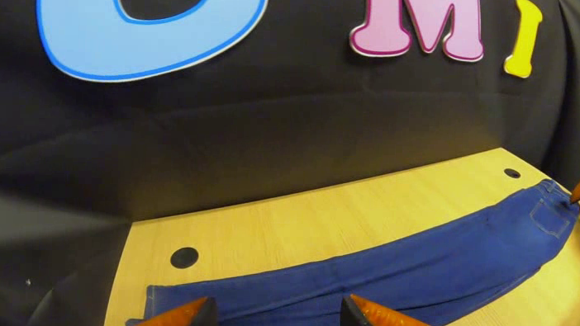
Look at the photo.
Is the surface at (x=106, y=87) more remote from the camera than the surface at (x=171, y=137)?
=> no
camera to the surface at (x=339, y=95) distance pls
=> 397 mm
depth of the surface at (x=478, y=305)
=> 258 mm
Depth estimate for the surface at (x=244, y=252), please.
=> 416 mm
